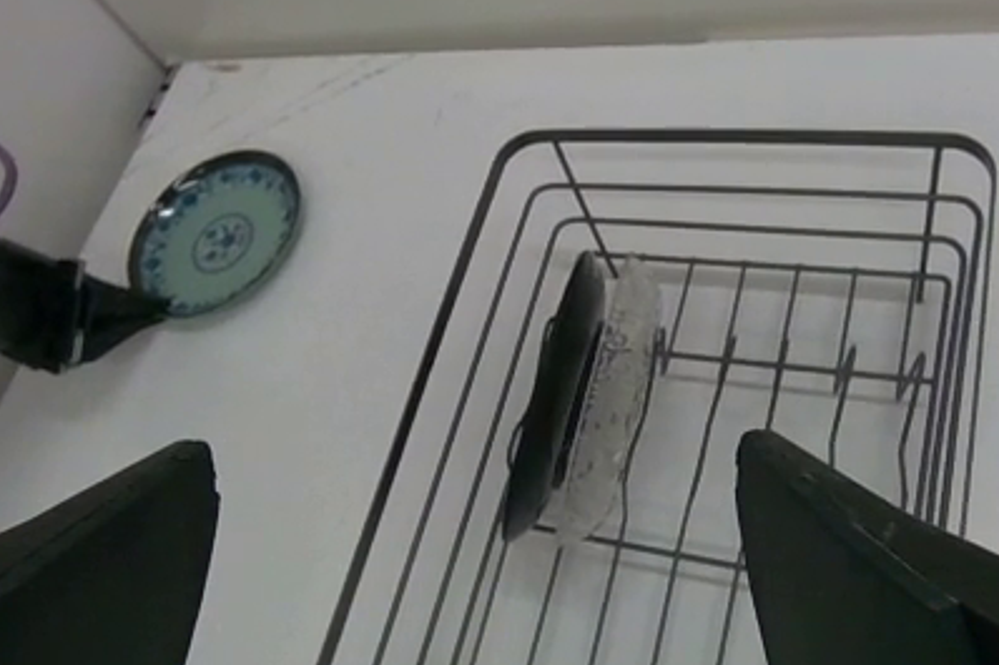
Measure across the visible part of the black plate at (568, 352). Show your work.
True size ≈ 13.9 cm
Edges: (521, 533), (594, 254)
Size in the image = √((594 - 521)² + (533 - 254)²) = 288 px
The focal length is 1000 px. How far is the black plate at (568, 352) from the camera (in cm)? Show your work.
Distance from the camera = focal length × true size / size in the image = 1000 × 13.9 / 288 = 48.3 cm
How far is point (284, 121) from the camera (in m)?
0.80
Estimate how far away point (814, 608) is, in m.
0.11
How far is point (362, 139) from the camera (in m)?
0.75
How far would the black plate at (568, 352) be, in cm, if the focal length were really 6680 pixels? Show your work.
Distance from the camera = focal length × true size / size in the image = 6680 × 13.9 / 288 = 322.4 cm
